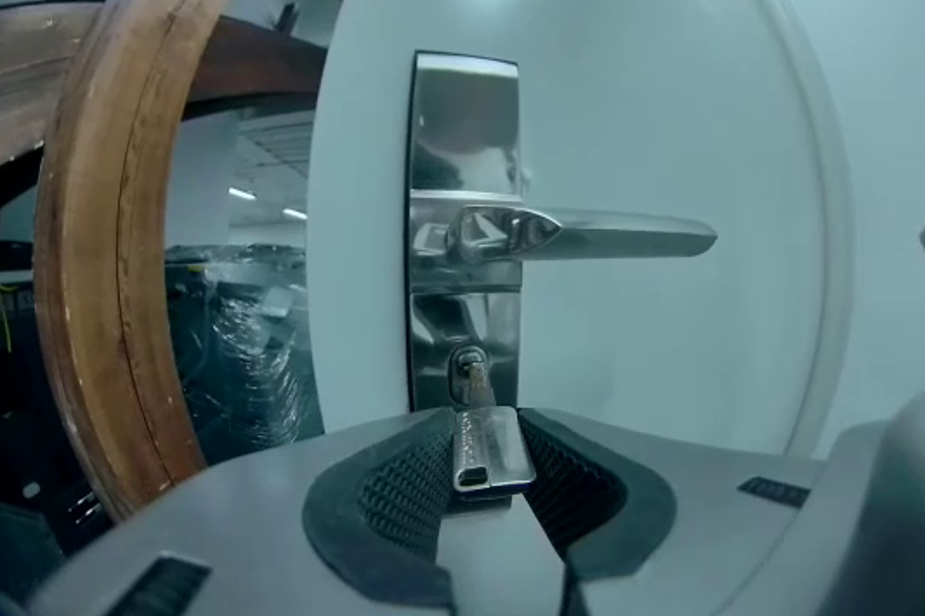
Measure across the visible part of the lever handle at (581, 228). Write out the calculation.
Physical span ≈ 2.1 cm
Edges: (581, 210), (581, 257)
Apparent span = 257 − 210 = 47 px
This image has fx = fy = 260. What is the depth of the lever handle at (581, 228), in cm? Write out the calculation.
Depth = focal length × physical span ÷ apparent span = 260 × 2.1 ÷ 47 = 11.6 cm
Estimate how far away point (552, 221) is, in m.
0.11
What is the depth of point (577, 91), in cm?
15.8
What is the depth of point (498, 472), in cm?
8.2
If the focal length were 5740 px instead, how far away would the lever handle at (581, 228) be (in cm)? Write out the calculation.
Depth = focal length × physical span ÷ apparent span = 5740 × 2.1 ÷ 47 = 256.5 cm
